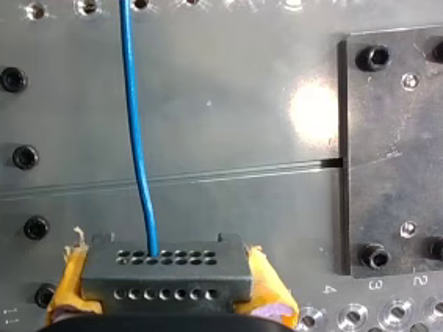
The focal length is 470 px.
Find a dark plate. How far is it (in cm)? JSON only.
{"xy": [409, 149], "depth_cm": 19.1}
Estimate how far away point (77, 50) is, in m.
0.185
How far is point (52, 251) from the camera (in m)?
0.201
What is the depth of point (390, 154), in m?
0.191
